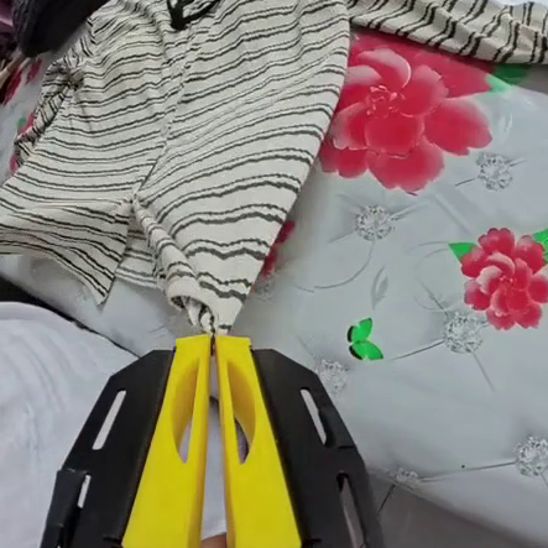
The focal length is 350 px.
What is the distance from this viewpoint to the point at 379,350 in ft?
1.082

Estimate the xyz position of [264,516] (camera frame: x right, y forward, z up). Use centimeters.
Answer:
(0.0, 5.7, -4.7)

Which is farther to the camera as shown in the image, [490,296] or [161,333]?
[161,333]

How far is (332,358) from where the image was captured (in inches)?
13.67

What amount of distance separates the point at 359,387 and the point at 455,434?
0.105 m

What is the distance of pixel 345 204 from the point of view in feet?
1.222

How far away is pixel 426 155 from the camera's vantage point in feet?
1.121

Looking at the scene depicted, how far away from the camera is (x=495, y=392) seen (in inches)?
10.98

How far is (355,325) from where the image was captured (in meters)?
0.345

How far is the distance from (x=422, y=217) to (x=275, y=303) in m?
0.179

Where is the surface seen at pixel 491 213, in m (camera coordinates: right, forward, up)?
(0.209, 0.307, 0.065)

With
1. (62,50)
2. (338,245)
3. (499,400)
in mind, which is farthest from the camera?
(62,50)

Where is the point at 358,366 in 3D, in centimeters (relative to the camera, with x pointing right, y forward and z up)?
(8.5, 33.4, -8.8)

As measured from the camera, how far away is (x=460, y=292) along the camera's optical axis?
0.309 metres

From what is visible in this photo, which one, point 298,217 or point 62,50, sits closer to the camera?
point 298,217

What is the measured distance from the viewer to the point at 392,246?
0.345m

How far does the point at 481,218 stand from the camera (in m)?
0.310

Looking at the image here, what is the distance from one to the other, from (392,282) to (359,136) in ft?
0.534

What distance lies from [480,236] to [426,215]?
5.6cm

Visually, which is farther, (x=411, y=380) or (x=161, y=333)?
(x=161, y=333)

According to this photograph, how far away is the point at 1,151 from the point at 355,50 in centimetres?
106.4

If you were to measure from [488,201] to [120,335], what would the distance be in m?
0.497

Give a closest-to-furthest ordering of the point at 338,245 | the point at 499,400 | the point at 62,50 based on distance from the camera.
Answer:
the point at 499,400
the point at 338,245
the point at 62,50
